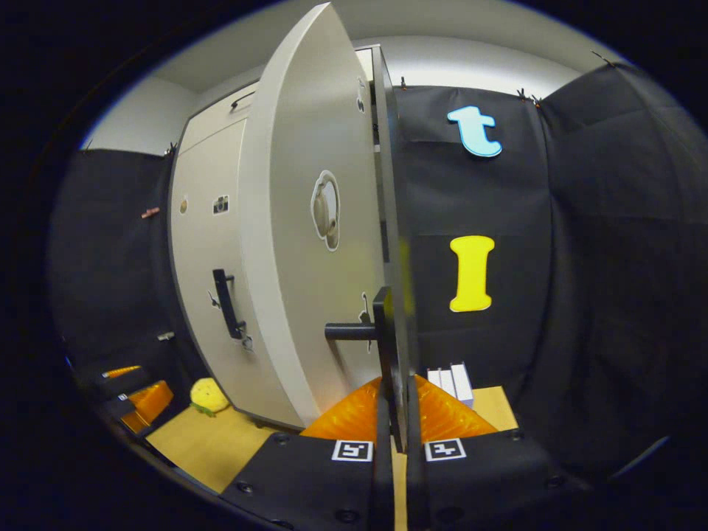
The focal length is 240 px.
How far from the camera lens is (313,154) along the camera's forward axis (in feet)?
0.372

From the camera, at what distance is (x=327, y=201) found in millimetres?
132

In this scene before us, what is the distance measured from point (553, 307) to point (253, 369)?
2.833 feet

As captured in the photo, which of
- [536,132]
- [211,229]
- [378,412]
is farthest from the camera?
[536,132]

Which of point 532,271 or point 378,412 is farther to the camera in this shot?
point 532,271

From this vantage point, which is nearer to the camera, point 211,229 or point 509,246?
point 211,229

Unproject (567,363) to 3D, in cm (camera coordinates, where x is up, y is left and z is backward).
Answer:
(-45.2, -82.3, -56.5)

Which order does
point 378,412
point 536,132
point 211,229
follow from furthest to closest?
point 536,132, point 211,229, point 378,412

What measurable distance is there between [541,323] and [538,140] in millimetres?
751

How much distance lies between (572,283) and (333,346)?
869mm

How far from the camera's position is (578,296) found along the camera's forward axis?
0.548 metres

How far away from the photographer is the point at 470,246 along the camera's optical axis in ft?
2.055

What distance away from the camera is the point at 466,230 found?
622 millimetres

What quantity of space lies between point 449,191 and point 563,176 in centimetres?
44.7

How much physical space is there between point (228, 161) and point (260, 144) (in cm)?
21.7

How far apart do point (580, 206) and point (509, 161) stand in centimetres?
31.3

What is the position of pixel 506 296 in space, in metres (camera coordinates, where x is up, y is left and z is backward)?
(-0.110, -0.476, -0.625)

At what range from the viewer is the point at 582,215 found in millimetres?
496

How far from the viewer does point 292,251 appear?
0.098 metres

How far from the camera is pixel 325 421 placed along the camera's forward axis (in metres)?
0.082

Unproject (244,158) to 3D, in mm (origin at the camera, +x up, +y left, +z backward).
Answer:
(50, 49, -83)

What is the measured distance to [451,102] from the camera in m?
0.555
